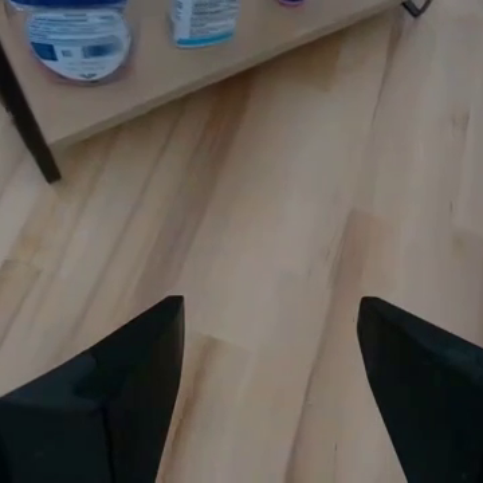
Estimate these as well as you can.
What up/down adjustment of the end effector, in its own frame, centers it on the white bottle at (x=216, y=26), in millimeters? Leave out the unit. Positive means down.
-98
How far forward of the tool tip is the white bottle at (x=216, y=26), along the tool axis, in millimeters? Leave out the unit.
254
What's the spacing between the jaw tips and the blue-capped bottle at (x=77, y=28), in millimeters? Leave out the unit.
230
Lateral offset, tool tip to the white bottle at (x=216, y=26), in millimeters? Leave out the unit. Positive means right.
-27
